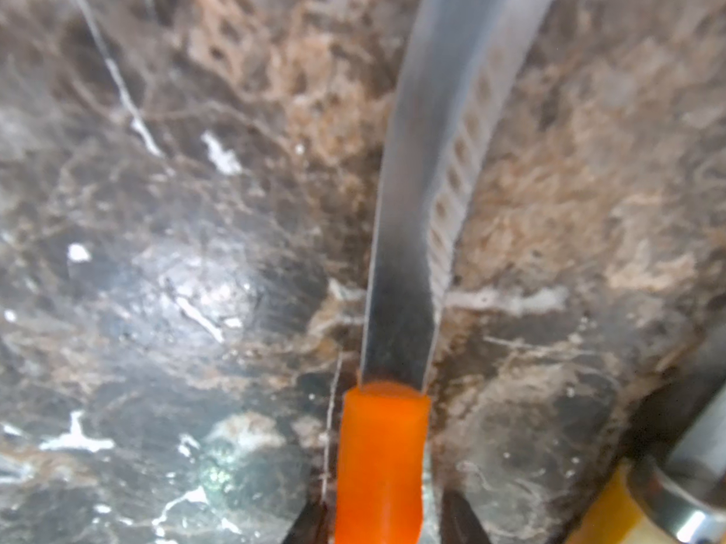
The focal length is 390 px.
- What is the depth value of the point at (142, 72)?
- Depth: 5.6cm.
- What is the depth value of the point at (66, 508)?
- Depth: 9.3cm.
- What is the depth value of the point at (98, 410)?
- Depth: 8.0cm.
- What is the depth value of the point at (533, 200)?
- Depth: 6.1cm.
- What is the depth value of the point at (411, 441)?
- Depth: 7.0cm.
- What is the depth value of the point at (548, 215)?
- Depth: 6.2cm.
